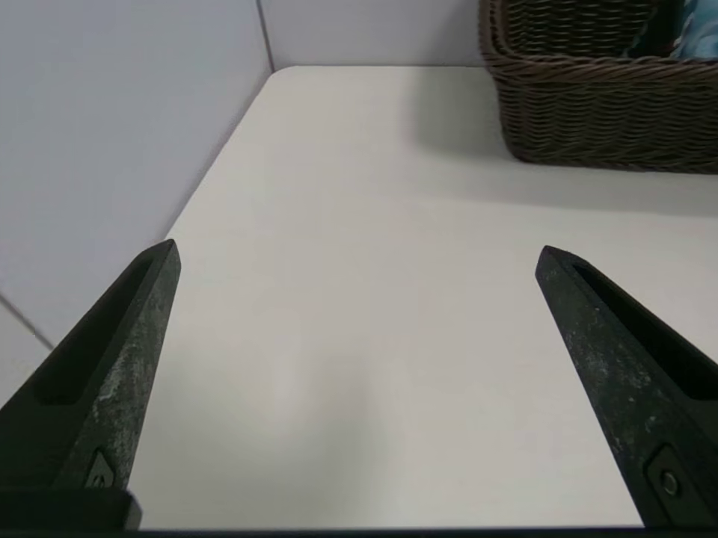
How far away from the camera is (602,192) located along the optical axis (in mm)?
369

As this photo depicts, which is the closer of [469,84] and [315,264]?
[315,264]

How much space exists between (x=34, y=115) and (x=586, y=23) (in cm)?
44.4

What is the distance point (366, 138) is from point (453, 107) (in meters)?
0.09

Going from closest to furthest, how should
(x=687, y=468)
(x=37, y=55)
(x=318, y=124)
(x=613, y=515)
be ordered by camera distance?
(x=687, y=468), (x=613, y=515), (x=37, y=55), (x=318, y=124)

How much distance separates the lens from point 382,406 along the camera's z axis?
0.883 ft

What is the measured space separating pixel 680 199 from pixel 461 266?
0.548 feet

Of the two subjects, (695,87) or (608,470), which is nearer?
(608,470)

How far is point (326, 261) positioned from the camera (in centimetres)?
34.6

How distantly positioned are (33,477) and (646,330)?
4.09 inches

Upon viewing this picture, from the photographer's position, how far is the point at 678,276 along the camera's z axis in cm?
31.3

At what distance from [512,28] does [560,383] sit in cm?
33.0

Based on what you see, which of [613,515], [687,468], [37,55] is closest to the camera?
[687,468]

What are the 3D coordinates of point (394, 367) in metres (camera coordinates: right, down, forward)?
(0.020, 0.058, 0.285)

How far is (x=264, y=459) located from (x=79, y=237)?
0.18 m

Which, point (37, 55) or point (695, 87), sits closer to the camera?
point (37, 55)

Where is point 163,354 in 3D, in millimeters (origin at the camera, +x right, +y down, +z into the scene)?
(-127, 56, 303)

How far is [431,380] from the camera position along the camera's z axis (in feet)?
0.91

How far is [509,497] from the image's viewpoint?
234 mm

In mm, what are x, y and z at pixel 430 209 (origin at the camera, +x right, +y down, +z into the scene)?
(53, -45, 372)

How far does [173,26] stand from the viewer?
36.5 centimetres

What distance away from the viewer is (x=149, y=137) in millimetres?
349

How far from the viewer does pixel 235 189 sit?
41.0 centimetres
